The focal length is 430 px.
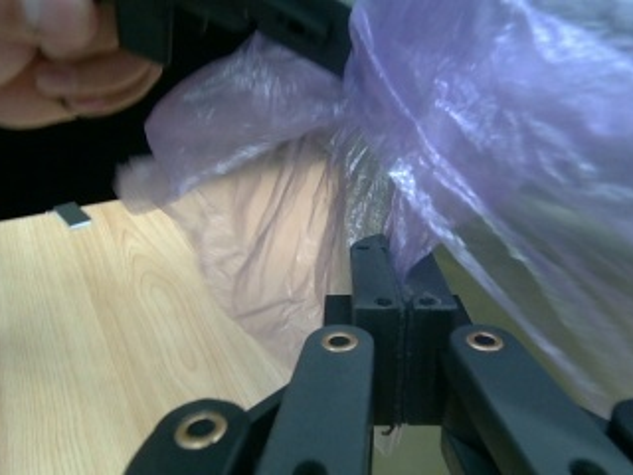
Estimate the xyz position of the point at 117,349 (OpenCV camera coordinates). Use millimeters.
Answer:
(-140, 79, 314)

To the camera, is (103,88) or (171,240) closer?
(103,88)

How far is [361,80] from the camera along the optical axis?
4.87 inches

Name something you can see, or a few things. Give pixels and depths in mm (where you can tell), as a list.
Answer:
- tabletop (70, 319): 337 mm
- bag (566, 167)

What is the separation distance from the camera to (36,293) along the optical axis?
0.358m

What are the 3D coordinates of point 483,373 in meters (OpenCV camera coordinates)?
(0.024, 0.020, 0.060)

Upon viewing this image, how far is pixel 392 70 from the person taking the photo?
0.116m

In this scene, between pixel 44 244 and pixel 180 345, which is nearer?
pixel 180 345

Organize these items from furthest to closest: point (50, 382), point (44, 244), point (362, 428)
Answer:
point (44, 244), point (50, 382), point (362, 428)

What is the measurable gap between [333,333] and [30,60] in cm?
15.7

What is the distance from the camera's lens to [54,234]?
430mm

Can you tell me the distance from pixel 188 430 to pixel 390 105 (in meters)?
0.096

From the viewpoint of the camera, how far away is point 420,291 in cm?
8.6

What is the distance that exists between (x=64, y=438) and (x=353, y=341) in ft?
0.851

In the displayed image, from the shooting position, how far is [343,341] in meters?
0.071

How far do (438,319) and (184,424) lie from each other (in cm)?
4.6

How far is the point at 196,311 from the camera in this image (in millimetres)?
350

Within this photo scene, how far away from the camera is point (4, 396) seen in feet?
0.912
